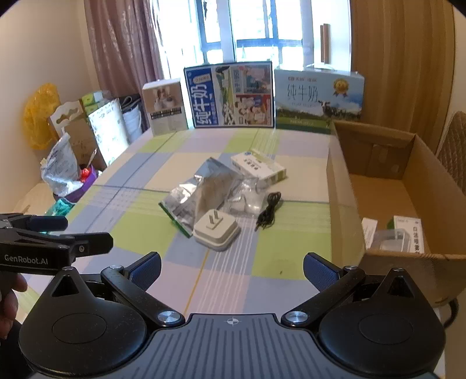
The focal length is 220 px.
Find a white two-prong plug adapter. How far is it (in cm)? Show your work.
Pixel: (217, 228)
Edges: (201, 217), (231, 241)
Size in the image = sqrt((231 - 201)^2 + (241 - 217)^2) = 38 px
Actual size ≈ 6.5 cm
Distance = focal length * actual size / size in the image = 220 * 6.5 / 38 = 37.6 cm
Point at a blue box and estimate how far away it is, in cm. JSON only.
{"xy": [311, 96], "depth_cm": 56.1}
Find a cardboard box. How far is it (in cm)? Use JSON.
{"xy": [382, 173], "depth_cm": 42.2}
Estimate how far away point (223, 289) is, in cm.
28.9
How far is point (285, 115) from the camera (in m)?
0.631
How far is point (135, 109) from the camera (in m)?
1.464
